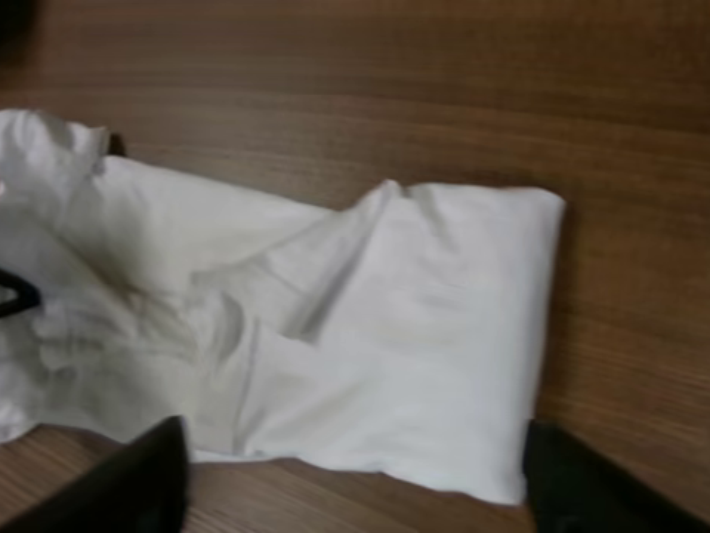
How far is the surface at (302, 455) from the surface at (478, 361) (millimetres)? ~119 mm
camera to the surface at (550, 464) distance pls
Measure in millimetres. ~81 mm
Estimate the camera's range to the surface at (262, 505). Measure in millimetres. ~294 mm
